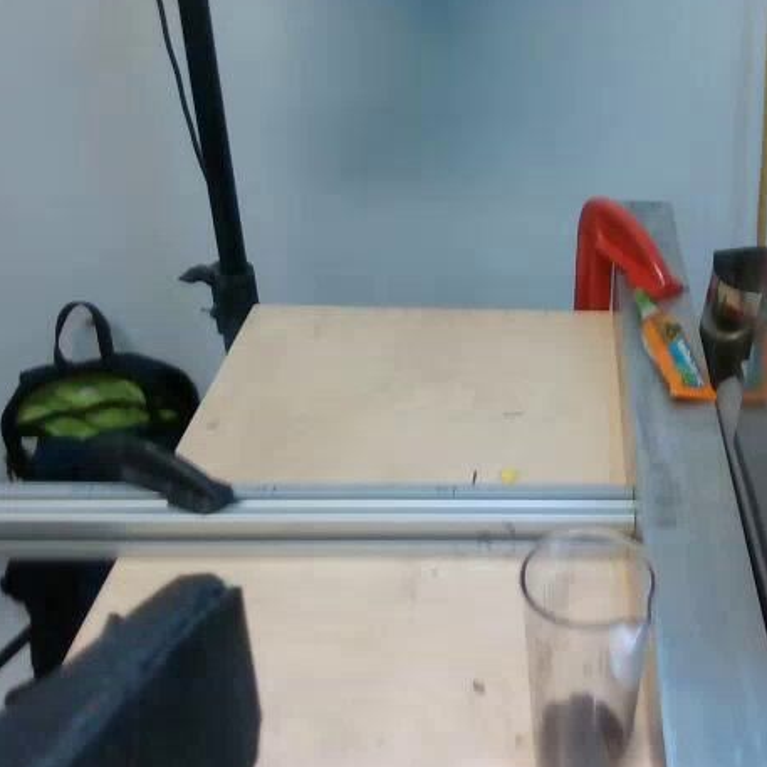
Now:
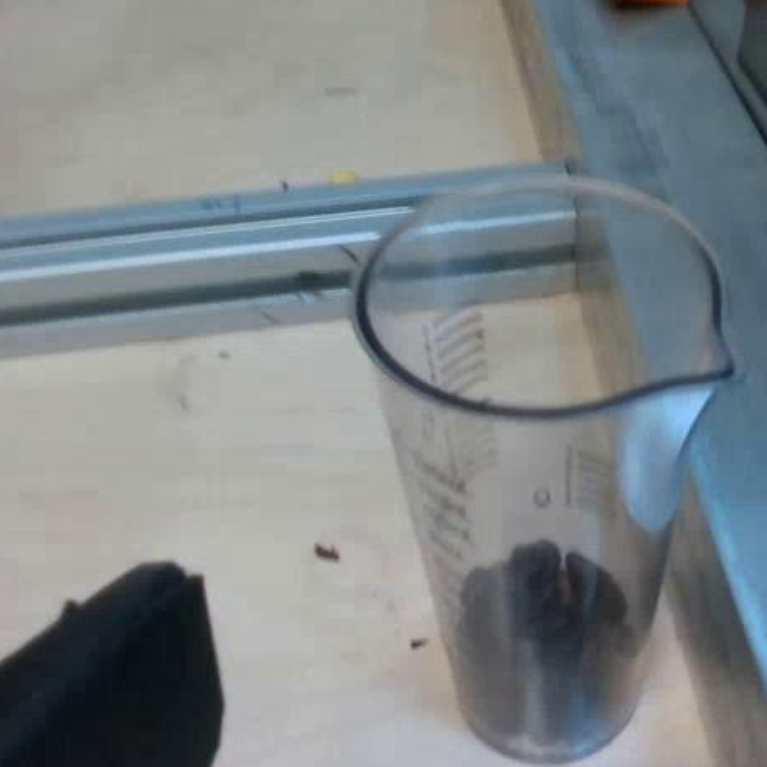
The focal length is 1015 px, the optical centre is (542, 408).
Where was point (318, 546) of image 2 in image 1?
[474, 683]
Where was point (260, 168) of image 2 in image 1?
[462, 459]
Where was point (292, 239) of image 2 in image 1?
[480, 515]
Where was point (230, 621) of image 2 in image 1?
[429, 714]
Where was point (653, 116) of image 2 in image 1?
[680, 472]
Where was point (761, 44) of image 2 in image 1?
[744, 439]
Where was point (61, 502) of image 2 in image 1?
[349, 642]
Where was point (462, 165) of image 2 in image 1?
[577, 470]
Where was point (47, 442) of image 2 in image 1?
[342, 609]
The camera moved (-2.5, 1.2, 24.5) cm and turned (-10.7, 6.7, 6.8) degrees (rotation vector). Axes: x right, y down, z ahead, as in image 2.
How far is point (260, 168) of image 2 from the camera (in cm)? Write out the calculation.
Match in image 1: (462, 459)
Lens distortion: small
Corrected for the turn = (462, 459) rotated by (10.7, -6.7, -6.8) degrees = (335, 285)
Parallax in y = 285 − 168 = 117 px
Pixels from centre = 285 − 408 = -123 px
Depth = (focal length × move down − pixels from centre × move ahead) / parallax = (1015 × 1.2 − (-123) × 24.5) / 117 = (1218 − (-3013.5)) / 117 = 4231.5 / 117 = 36.2 cm
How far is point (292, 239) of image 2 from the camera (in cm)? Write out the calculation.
Match in image 1: (480, 515)
Lens distortion: small
Corrected for the turn = (480, 515) rotated by (10.7, -6.7, -6.8) degrees = (362, 339)
Parallax in y = 339 − 239 = 100 px
Pixels from centre = 339 − 408 = -69 px
Depth = (focal length × move down − pixels from centre × move ahead) / parallax = (1015 × 1.2 − (-69) × 24.5) / 100 = (1218 − (-1690.5)) / 100 = 2908.5 / 100 = 29.1 cm
